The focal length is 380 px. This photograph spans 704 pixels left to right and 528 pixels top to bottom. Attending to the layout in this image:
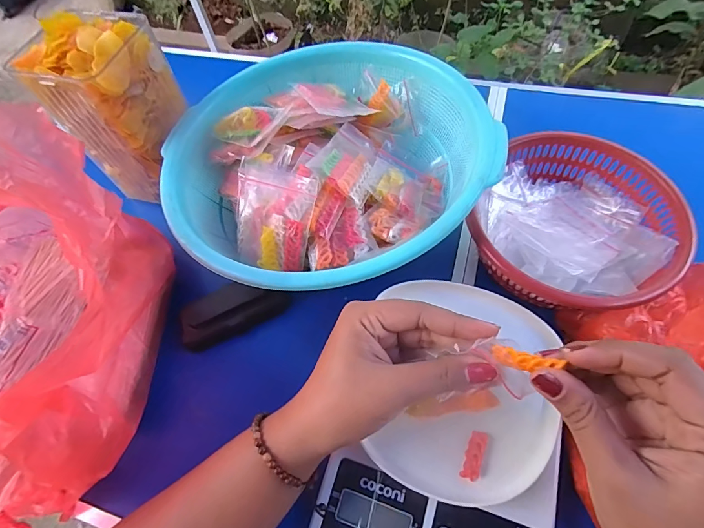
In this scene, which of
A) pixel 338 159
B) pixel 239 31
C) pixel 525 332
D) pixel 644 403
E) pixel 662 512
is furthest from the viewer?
pixel 239 31

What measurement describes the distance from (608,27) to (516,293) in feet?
4.51

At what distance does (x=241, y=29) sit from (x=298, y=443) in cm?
153.3

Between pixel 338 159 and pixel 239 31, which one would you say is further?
pixel 239 31

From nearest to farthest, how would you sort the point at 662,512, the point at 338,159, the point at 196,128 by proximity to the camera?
the point at 662,512
the point at 338,159
the point at 196,128

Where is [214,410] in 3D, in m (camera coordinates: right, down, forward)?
(-0.129, 0.137, 0.358)

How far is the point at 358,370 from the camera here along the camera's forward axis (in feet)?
0.74

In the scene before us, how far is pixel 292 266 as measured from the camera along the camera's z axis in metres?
0.33

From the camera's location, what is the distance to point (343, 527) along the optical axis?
276 millimetres

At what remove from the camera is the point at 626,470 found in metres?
0.18

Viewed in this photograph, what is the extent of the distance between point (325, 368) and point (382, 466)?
0.09m

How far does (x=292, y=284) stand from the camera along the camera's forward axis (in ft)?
0.98

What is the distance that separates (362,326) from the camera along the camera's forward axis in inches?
9.16

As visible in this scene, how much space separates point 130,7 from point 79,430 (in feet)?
7.96

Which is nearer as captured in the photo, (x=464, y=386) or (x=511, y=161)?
(x=464, y=386)

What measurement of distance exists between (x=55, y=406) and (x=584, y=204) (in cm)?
46.5

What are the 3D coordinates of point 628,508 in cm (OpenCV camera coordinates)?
(12.9, 11.4, 17.9)

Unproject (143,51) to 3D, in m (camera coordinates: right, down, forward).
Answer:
(-0.199, -0.203, 0.365)

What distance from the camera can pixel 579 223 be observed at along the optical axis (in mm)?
363

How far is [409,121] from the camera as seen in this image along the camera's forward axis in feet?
1.44

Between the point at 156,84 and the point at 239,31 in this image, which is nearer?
the point at 156,84

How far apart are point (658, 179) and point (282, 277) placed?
335mm

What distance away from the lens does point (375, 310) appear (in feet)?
0.77
